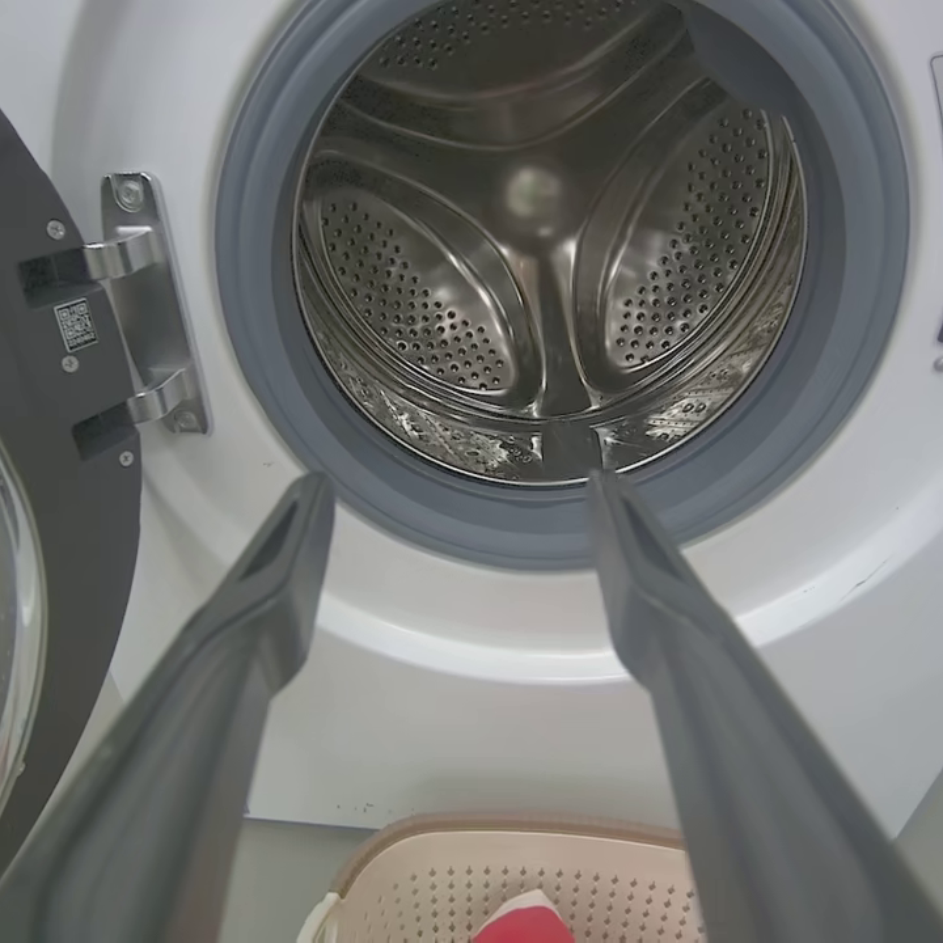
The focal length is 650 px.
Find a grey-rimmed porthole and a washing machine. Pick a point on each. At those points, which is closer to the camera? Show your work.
Grey-rimmed porthole: pixel (409, 191), depth ≈ 67.7 cm
Washing machine: pixel (106, 263), depth ≈ 30.2 cm
Comparison: 30.2 < 67.7
Closer: washing machine
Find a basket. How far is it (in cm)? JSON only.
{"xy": [444, 866], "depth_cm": 45.5}
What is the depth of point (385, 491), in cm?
40.2
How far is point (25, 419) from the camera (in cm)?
27.4
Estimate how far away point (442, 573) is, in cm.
43.0
